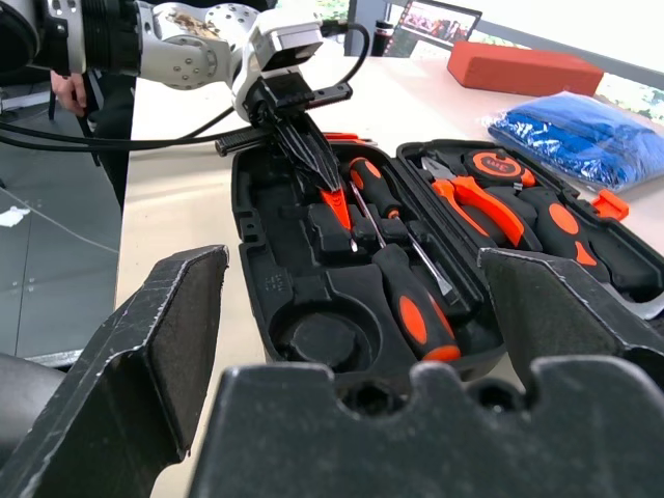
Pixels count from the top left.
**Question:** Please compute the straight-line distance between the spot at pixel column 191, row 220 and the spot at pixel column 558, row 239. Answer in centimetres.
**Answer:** 27.5 cm.

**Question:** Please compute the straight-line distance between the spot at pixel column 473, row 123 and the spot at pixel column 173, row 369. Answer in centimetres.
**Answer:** 57.7 cm.

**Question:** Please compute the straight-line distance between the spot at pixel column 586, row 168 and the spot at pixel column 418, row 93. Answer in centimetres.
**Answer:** 30.1 cm.

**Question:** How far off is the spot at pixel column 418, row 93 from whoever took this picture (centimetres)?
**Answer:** 64.0 cm.

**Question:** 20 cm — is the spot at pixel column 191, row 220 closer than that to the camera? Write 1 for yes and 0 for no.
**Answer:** 0

